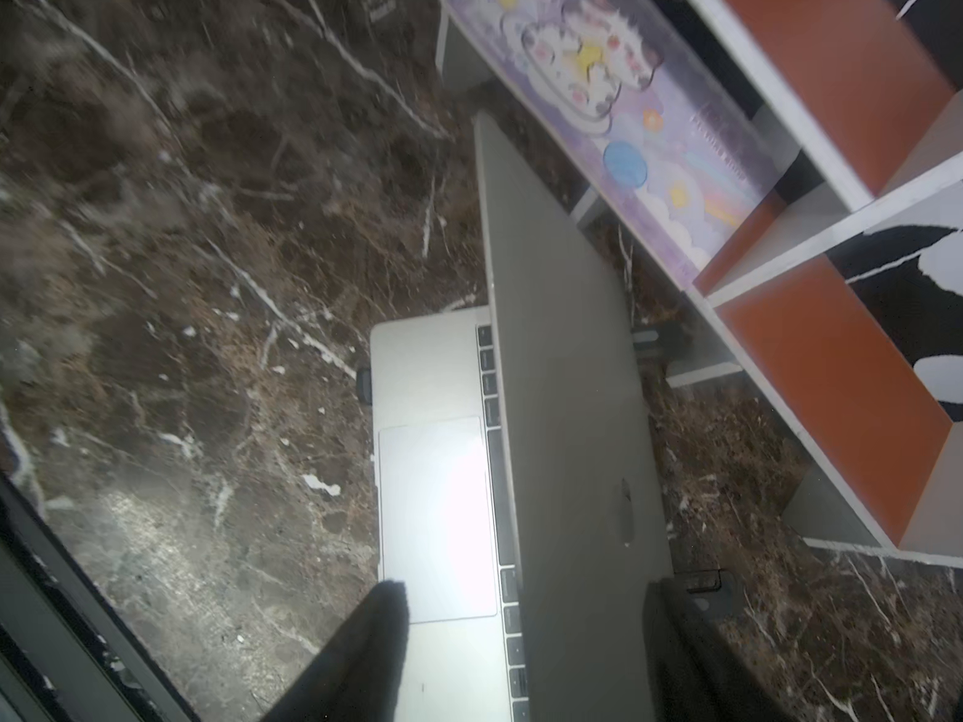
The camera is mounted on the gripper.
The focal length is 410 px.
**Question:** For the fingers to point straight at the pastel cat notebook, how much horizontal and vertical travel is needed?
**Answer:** 48 mm right, 155 mm up

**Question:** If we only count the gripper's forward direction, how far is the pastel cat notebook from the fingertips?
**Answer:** 362 mm

